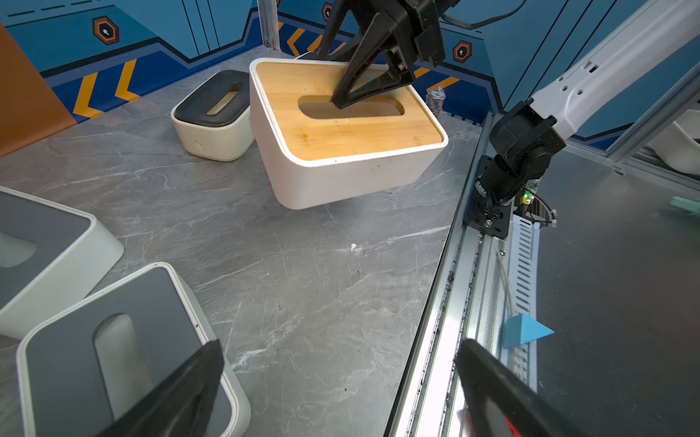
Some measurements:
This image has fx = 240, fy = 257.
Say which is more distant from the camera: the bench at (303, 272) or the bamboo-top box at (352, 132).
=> The bench.
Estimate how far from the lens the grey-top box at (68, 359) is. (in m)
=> Approx. 0.21 m.
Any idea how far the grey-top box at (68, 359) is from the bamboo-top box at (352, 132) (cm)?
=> Approx. 30 cm.
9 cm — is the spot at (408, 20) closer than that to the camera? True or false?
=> False.
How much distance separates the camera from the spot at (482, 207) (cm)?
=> Approx. 43 cm.
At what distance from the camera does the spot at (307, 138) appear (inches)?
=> Approx. 8 in.
